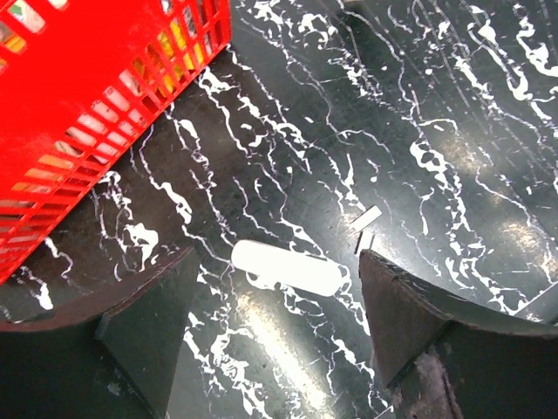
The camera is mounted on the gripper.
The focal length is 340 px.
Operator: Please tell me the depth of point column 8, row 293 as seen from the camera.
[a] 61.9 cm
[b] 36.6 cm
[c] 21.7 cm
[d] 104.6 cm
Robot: [b] 36.6 cm
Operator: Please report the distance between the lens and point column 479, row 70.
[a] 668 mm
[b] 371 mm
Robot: [b] 371 mm
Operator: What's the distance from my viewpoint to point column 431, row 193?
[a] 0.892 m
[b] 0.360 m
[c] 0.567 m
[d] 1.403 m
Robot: [b] 0.360 m
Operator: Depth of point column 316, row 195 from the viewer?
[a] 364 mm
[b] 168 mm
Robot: [a] 364 mm
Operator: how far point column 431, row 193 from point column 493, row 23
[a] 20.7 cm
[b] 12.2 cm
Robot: [a] 20.7 cm
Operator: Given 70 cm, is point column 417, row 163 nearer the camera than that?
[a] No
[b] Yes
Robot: [b] Yes
